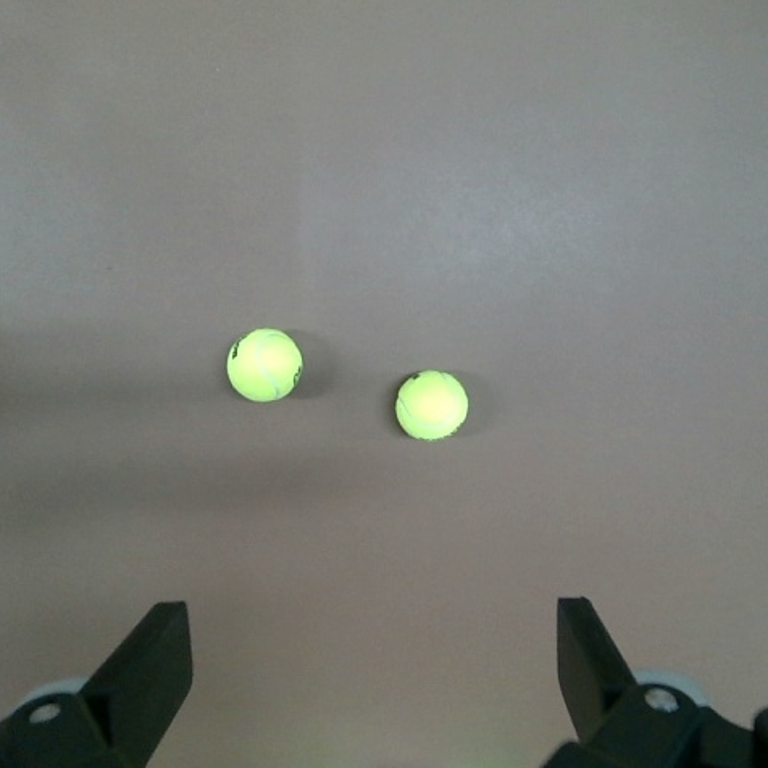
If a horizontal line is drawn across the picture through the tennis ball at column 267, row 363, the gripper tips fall below it.
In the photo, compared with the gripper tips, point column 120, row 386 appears higher.
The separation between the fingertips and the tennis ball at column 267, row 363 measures 40.9 cm.
